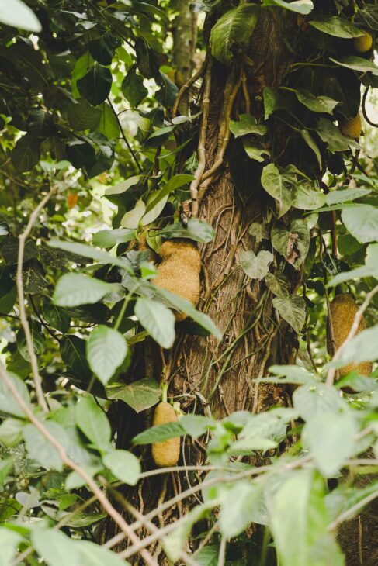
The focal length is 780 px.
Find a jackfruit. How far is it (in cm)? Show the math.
Position in the image: (342, 330)
Edge pixels: (338, 295), (351, 371)
Size in pixels = √((351 − 338)² + (371 − 295)²) = 77 px
Actual size ≈ 29.1 cm
Depth = focal length × actual size ÷ size in pixels = 780 × 29.1 ÷ 77 = 294.8 cm
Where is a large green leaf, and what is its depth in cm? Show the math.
Position in the image: (331, 440)
Edge pixels: (323, 474), (338, 414)
Size in pixels = √((338 − 323)² + (474 − 414)²) = 62 px
Actual size ≈ 11.3 cm
Depth = focal length × actual size ÷ size in pixels = 780 × 11.3 ÷ 62 = 142.2 cm
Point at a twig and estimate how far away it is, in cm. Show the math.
Position in the image: (22, 301)
Edge pixels: (43, 197), (43, 411)
Size in pixels = 411 − 197 = 214 px
Actual size ≈ 49.9 cm
Depth = focal length × actual size ÷ size in pixels = 780 × 49.9 ÷ 214 = 181.9 cm
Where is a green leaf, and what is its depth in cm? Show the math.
Position in the image: (89, 253)
Edge pixels: (50, 240), (129, 264)
Size in pixels = √((129 − 50)² + (264 − 240)²) = 83 px
Actual size ≈ 18.6 cm
Depth = focal length × actual size ÷ size in pixels = 780 × 18.6 ÷ 83 = 174.8 cm
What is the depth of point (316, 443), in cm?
141.9
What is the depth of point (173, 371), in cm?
267.5
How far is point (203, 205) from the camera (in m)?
2.87
